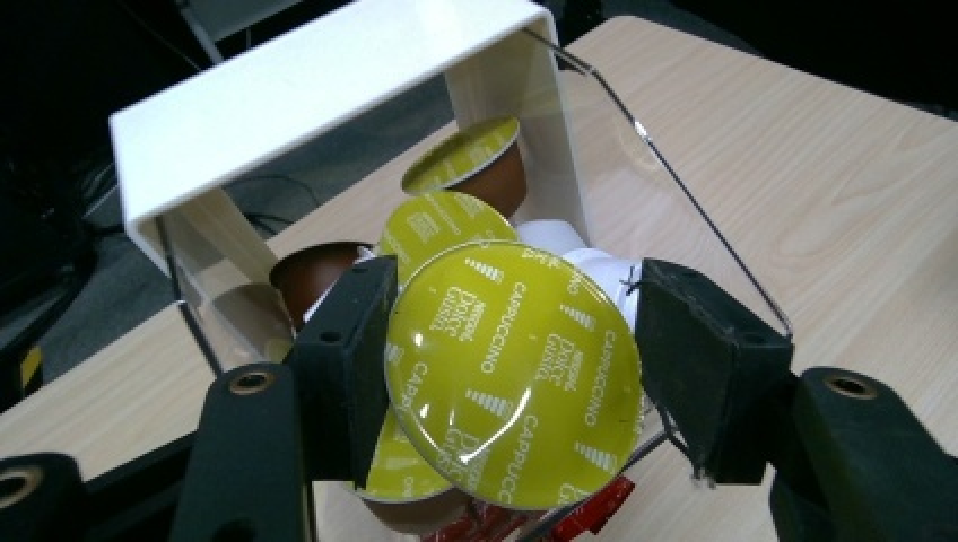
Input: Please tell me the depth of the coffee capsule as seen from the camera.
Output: ~9.0 cm
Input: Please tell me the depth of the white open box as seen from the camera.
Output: ~15.2 cm
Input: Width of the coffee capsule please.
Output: ~4.8 cm
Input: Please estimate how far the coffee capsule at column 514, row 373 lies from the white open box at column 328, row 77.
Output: ~11.4 cm
